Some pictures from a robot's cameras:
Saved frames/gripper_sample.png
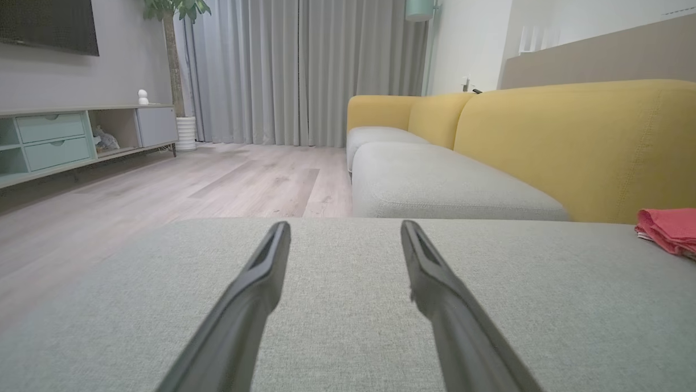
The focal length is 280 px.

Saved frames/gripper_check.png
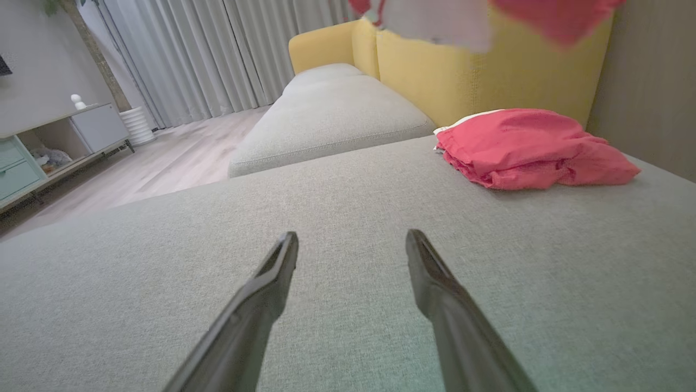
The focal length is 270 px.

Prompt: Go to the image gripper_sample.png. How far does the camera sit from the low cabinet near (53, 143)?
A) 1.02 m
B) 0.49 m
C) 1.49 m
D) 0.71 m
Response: C

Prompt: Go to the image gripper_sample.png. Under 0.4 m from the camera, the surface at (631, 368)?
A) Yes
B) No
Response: A

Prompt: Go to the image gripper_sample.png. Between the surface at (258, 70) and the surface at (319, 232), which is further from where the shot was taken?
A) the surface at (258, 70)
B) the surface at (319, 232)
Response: A

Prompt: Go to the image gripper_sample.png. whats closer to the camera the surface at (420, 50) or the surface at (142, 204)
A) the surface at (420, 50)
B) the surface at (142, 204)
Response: B

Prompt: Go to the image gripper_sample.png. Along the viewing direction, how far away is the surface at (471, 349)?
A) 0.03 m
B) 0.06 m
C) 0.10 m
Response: B

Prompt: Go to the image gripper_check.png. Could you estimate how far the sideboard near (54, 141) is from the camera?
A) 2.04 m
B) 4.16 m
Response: A

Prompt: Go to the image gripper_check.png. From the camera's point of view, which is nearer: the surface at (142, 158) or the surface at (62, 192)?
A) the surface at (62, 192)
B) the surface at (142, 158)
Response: A

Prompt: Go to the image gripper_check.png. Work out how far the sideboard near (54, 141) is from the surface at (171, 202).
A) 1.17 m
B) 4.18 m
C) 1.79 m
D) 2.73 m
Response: D

